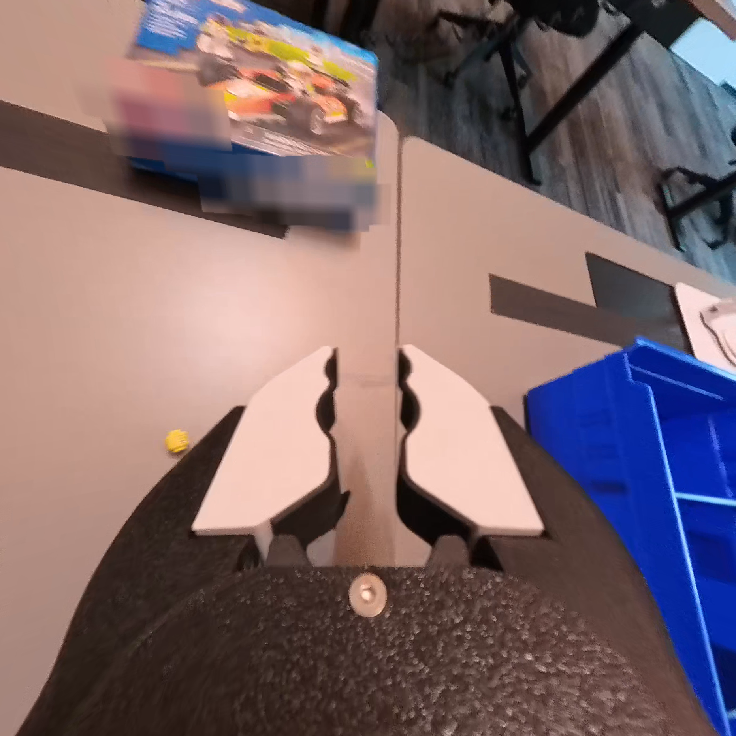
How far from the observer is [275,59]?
22.7 centimetres

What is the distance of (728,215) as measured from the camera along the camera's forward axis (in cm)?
227.9

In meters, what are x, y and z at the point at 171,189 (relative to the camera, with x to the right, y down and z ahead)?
(-0.136, -0.123, 0.221)

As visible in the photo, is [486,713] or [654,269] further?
[654,269]

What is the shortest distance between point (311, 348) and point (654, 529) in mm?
234

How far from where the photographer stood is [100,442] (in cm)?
16.5

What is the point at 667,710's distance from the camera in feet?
0.14

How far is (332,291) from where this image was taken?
24.6 centimetres

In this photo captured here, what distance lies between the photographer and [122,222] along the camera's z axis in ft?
0.66

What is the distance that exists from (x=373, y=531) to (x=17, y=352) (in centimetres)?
22.0

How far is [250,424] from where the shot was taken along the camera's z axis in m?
0.09

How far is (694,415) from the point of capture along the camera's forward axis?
0.32 meters

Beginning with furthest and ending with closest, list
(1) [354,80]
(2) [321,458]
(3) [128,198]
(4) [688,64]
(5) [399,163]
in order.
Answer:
(4) [688,64], (5) [399,163], (1) [354,80], (3) [128,198], (2) [321,458]

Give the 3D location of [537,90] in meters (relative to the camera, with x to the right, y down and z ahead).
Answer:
(1.072, -1.752, 2.034)

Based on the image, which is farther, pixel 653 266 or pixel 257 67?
pixel 653 266

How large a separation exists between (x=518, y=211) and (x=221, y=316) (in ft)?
1.19

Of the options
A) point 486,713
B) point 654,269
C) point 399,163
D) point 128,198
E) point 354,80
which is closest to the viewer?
point 486,713

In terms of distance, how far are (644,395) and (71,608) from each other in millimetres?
326

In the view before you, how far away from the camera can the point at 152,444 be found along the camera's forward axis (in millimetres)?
174

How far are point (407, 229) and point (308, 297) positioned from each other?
0.419 feet

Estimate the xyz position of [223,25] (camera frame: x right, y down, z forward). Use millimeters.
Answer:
(-99, -234, 221)

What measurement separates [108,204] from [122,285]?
0.06m

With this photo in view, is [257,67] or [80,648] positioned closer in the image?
[80,648]
